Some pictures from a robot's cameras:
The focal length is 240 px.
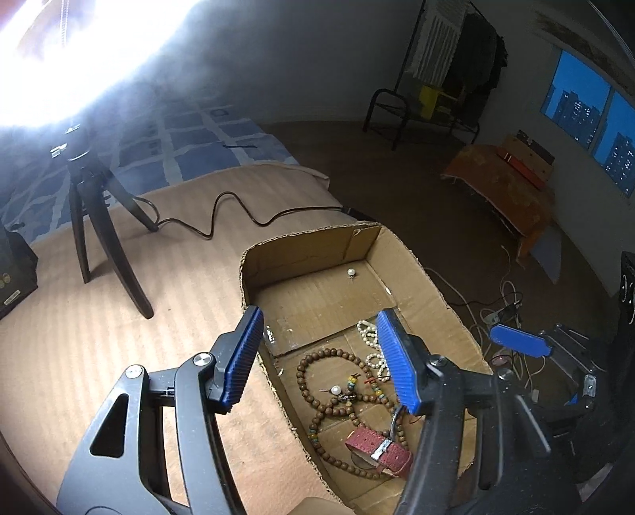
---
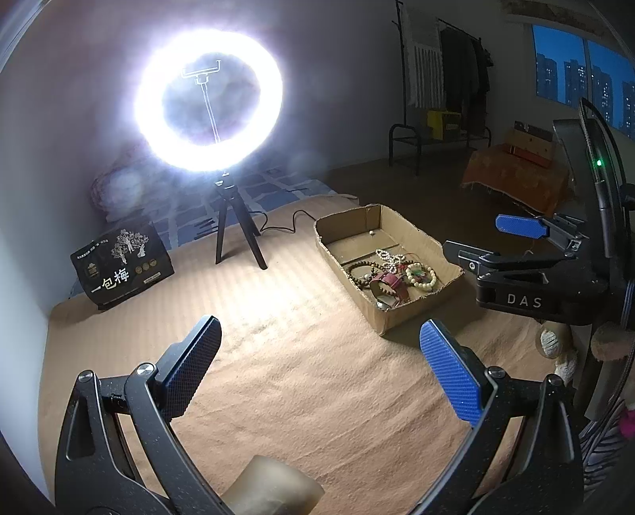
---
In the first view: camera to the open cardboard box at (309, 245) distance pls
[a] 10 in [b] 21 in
a
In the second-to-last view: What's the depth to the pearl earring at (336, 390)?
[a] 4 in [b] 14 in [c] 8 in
c
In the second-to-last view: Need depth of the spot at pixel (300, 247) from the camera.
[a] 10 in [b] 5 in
a
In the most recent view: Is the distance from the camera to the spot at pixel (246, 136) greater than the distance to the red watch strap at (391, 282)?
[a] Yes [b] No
a
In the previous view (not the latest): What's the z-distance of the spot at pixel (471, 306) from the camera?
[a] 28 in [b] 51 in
a
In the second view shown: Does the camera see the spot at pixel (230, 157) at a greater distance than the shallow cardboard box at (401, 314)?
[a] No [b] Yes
b
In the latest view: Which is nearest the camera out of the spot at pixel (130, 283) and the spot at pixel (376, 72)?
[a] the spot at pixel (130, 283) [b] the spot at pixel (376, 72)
a
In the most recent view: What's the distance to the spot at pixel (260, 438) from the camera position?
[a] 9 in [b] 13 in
a
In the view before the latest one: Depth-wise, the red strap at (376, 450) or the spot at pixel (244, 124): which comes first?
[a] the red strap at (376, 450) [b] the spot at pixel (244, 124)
a
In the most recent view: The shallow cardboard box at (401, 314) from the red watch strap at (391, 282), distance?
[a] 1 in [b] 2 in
b
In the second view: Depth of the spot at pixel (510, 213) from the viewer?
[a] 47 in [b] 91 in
a
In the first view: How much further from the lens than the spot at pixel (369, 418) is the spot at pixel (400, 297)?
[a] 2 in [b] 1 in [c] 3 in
c
